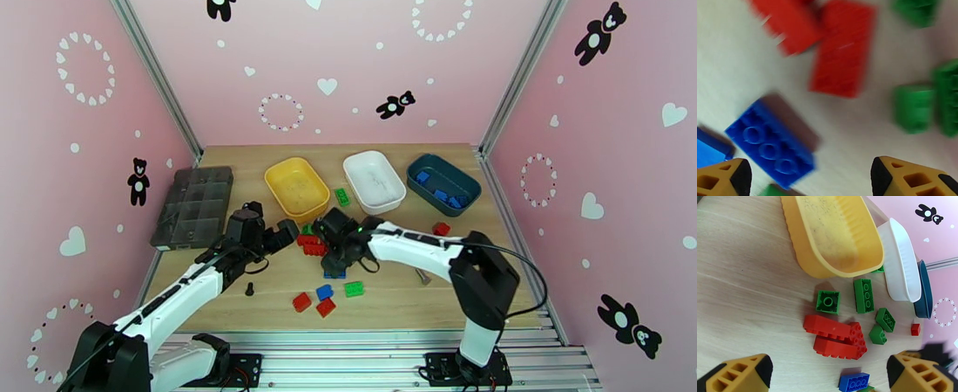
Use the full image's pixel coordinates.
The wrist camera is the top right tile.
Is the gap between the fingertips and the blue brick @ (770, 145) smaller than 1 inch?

nope

